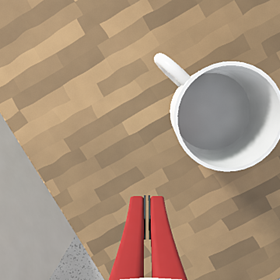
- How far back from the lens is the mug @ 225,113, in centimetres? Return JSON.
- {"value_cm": 34.0}
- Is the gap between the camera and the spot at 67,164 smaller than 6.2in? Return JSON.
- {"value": false}
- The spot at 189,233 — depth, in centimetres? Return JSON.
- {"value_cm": 36.6}
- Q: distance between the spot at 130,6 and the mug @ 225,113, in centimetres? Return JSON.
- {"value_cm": 15.2}
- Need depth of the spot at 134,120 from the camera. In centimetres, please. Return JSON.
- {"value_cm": 35.1}
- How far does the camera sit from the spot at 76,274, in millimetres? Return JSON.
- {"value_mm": 1150}
